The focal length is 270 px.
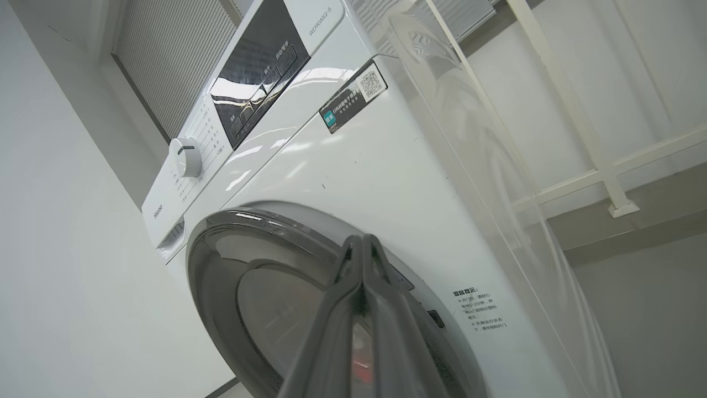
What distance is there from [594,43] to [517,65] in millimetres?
208

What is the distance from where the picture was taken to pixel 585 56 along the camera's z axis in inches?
31.61

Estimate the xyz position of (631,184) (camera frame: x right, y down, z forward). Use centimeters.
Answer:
(89.9, -5.4, 85.0)

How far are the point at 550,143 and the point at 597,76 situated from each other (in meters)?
0.23

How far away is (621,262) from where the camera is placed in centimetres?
80.3

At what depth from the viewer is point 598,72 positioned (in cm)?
80.9

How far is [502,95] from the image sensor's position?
96.2cm

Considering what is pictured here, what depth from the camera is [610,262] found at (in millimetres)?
824

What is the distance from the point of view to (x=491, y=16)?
892mm

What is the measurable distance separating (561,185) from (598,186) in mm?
108

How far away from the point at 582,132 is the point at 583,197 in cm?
23.8

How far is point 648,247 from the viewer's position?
2.540ft

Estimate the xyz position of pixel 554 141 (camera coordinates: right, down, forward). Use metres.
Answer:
(0.701, -0.207, 0.931)

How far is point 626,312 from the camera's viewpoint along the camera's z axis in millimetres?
667

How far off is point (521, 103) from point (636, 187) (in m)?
0.45

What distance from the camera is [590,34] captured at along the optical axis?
776 mm

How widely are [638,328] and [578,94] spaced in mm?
683

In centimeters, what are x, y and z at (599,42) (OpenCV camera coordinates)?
(73.3, -47.2, 77.5)
